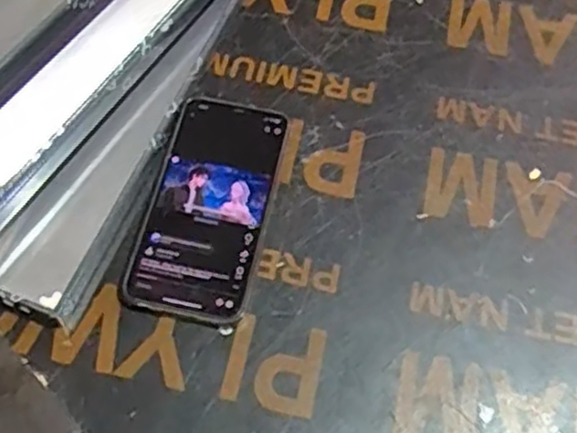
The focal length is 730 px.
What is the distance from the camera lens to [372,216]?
19.11 inches

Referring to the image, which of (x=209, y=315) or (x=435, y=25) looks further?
(x=435, y=25)

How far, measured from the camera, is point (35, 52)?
456mm

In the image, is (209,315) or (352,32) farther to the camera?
(352,32)

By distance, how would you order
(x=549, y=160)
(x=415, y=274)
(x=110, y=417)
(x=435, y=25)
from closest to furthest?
(x=110, y=417), (x=415, y=274), (x=549, y=160), (x=435, y=25)

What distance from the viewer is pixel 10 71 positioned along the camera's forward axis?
1.474ft

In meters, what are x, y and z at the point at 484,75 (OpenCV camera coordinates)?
(0.146, -0.105, 0.543)

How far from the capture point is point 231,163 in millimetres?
485

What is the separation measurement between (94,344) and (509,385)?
0.25 metres

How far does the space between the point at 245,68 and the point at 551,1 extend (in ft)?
0.83

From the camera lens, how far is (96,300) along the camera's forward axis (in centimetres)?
44.5

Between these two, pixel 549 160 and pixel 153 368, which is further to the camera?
pixel 549 160

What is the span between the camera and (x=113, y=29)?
54.6 centimetres

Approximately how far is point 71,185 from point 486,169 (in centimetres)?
28.3

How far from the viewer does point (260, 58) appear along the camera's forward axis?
0.54 m

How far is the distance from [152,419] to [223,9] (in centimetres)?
30.6

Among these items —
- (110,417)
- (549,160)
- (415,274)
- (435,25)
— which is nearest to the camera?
(110,417)

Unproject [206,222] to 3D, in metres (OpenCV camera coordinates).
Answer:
(-0.052, 0.004, 0.466)

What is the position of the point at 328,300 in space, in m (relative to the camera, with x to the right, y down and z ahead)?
(0.025, 0.053, 0.458)

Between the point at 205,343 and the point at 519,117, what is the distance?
0.913ft

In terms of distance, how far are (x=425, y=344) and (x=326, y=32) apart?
0.822ft

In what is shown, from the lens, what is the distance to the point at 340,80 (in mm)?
531

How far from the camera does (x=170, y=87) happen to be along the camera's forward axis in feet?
1.66
